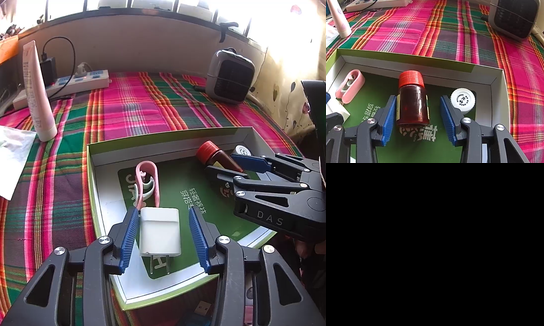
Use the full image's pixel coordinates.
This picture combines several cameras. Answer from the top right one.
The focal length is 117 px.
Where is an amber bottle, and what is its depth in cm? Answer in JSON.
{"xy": [412, 105], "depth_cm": 9.8}
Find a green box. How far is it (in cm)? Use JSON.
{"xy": [388, 57], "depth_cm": 14.2}
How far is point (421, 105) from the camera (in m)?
0.100
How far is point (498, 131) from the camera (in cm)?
5.8
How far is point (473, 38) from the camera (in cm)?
20.1
